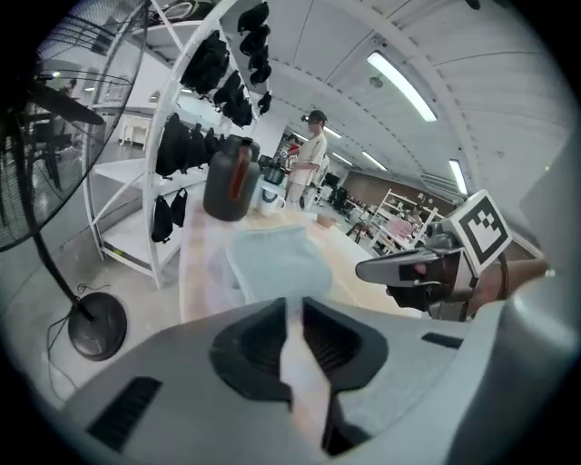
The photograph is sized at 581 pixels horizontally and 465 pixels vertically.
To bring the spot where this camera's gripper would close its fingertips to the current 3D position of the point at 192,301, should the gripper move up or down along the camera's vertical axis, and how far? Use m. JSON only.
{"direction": "down", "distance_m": 0.042}

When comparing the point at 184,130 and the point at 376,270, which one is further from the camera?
the point at 184,130

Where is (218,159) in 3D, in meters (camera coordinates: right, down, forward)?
(-0.176, -0.170, 0.283)

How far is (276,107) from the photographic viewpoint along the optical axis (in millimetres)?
3834

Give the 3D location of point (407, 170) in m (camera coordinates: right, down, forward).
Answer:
(4.010, -2.103, 3.719)

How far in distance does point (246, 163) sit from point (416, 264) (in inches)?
12.43

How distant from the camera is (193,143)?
0.54 meters

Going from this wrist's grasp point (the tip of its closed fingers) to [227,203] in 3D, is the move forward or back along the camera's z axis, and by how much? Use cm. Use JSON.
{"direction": "forward", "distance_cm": 21.8}

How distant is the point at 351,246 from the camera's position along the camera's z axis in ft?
1.98

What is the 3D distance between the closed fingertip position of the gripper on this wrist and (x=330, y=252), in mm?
380

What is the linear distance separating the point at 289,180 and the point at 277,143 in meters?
4.14

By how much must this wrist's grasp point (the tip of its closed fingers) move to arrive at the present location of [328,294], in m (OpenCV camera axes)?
(0.070, 0.085, 0.164)

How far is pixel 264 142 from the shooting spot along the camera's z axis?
15.350 ft

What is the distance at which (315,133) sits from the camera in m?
1.48

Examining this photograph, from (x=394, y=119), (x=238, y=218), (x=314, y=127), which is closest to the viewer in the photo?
(x=238, y=218)

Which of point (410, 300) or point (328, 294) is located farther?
point (328, 294)

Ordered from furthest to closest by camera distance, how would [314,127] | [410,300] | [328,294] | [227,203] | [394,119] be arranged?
[394,119] → [314,127] → [227,203] → [328,294] → [410,300]

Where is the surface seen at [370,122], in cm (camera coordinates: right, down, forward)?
(193.6, -266.9, 257.0)

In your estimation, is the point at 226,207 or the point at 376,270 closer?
the point at 376,270

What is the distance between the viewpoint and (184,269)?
186 mm

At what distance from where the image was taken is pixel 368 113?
2303 millimetres

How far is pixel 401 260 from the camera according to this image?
0.13m

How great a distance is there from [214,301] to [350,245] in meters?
0.59

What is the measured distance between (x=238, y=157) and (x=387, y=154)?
530.1cm

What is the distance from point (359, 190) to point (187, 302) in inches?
245.11

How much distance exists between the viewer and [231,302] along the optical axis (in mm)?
174

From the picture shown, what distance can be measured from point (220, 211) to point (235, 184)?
108mm
